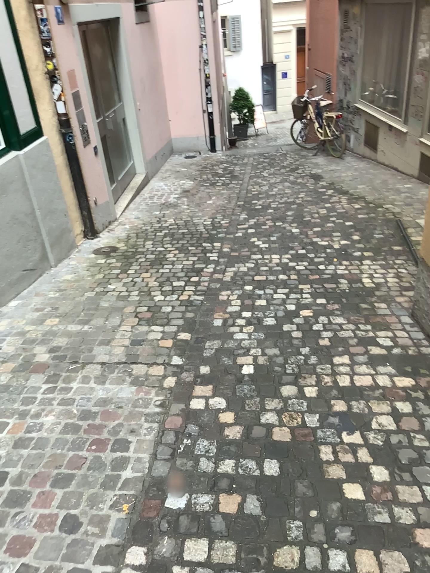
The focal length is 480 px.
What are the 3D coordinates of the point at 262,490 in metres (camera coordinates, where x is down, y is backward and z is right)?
(0.85, -1.93, 0.19)

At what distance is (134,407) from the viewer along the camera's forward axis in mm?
2463

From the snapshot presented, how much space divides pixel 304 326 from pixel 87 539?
1858mm

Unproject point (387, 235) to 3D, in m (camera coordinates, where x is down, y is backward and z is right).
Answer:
(-0.45, -4.77, 1.73)

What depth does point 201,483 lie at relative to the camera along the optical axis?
1.98 m

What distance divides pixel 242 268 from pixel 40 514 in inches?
104

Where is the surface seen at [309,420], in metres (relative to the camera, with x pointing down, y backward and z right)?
(0.67, -2.29, 0.45)

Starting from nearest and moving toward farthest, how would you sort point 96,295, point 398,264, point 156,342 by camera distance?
point 156,342, point 96,295, point 398,264

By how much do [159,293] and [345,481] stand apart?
7.09 ft

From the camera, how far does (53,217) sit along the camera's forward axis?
441cm

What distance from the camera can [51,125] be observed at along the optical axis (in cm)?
443

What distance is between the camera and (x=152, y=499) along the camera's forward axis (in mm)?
1924

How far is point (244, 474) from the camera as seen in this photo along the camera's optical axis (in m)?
2.01

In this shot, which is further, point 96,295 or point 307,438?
point 96,295

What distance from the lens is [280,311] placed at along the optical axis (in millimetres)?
3373

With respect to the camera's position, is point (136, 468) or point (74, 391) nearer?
point (136, 468)

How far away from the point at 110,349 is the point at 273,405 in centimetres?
113

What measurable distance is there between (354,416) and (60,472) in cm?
136

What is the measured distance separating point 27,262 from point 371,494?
3.16 metres

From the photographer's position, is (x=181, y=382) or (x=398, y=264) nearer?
(x=181, y=382)

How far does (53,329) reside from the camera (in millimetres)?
3250

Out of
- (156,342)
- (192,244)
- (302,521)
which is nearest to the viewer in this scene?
(302,521)

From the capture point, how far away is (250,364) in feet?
9.11
